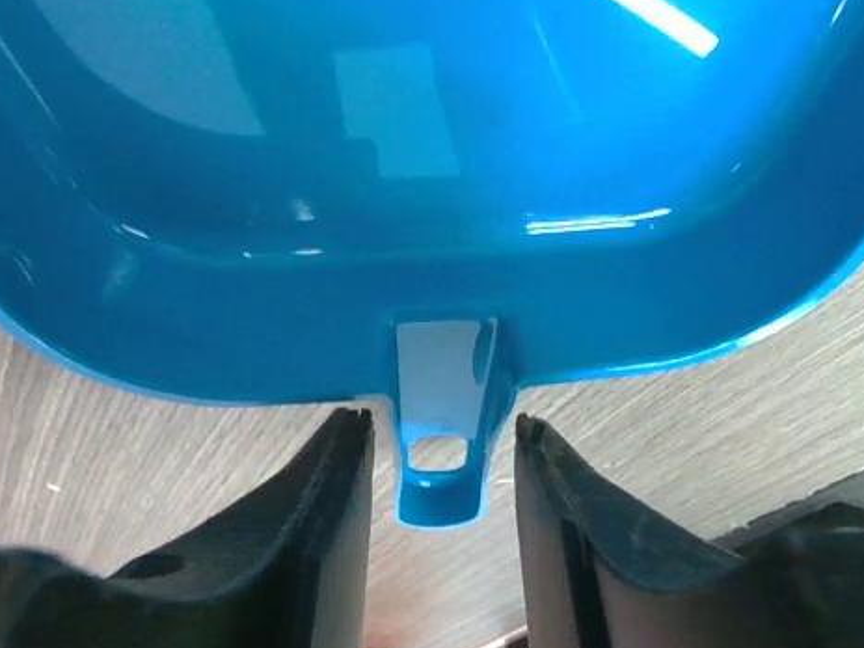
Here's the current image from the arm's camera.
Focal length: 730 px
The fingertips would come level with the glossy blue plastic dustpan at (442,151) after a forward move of 0.6 centimeters.
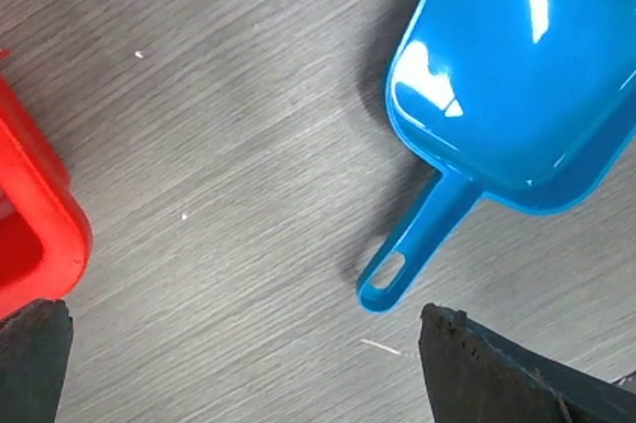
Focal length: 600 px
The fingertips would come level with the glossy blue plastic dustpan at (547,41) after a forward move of 15.0 centimeters.
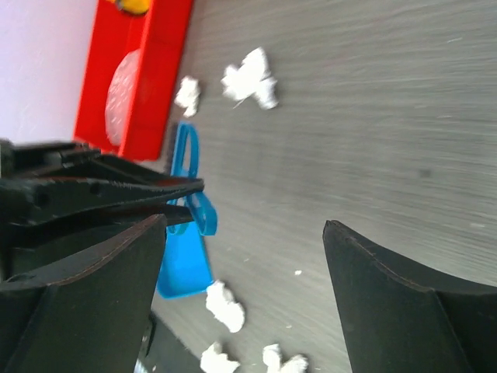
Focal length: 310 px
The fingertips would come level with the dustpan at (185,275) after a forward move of 11.5 centimeters.
